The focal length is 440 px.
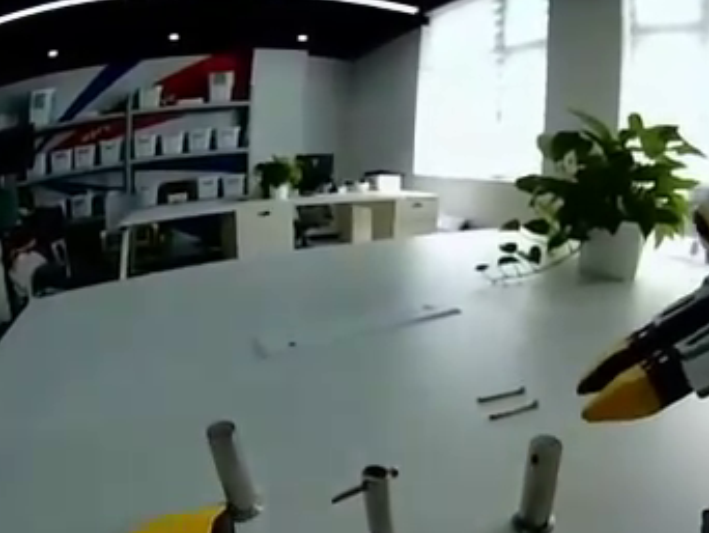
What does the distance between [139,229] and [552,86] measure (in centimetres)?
409.5

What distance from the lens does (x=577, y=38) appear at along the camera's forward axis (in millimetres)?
2478

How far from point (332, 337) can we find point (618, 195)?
23.80 inches

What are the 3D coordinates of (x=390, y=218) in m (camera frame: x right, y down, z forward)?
(0.292, -0.394, 3.608)

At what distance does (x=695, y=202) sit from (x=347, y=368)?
0.366 m

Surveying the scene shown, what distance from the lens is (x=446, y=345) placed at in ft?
1.667

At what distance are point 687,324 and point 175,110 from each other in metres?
5.675

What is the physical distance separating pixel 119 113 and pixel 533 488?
18.947 feet

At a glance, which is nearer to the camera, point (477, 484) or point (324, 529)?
point (324, 529)

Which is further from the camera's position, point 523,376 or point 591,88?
point 591,88

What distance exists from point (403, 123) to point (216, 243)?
2453mm

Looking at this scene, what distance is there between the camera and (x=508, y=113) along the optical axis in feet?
10.806

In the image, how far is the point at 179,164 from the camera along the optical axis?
16.536 feet

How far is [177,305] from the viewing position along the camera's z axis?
72.0 cm

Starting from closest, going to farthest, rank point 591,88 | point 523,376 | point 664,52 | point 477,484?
point 477,484
point 523,376
point 664,52
point 591,88

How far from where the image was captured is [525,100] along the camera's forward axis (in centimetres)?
311.6

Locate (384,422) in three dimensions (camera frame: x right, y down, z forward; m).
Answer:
(0.023, 0.131, 0.355)

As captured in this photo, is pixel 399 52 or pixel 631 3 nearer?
pixel 631 3

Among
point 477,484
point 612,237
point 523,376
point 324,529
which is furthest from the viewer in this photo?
point 612,237

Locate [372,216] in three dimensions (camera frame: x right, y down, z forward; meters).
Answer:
(0.150, -0.442, 3.899)

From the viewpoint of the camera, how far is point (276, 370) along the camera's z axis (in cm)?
46.3

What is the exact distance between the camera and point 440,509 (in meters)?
0.246

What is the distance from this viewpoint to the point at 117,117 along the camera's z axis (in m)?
4.650
